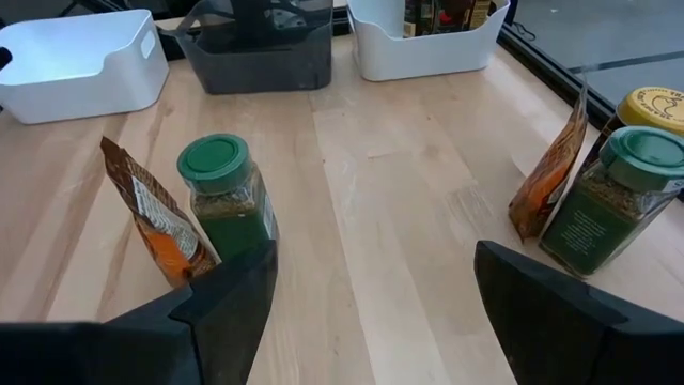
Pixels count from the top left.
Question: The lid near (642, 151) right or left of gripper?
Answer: Right.

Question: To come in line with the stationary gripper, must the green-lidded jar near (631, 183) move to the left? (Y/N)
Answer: Y.

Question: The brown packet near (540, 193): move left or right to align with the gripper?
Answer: Left.

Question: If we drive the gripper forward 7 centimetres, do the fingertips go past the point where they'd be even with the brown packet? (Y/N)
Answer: N.

